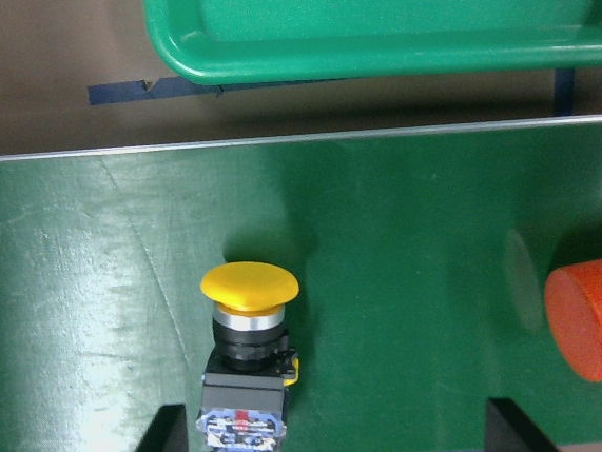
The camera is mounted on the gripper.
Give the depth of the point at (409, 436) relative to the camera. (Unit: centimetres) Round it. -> I'd estimate 23 cm.
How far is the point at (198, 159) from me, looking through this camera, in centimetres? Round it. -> Close to 20 cm.
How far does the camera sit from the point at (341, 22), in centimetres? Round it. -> I'd estimate 25 cm.
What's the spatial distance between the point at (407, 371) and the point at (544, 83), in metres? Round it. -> approx 0.17 m
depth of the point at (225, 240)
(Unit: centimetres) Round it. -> Approximately 21 cm.
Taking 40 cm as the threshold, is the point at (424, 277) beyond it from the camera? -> no
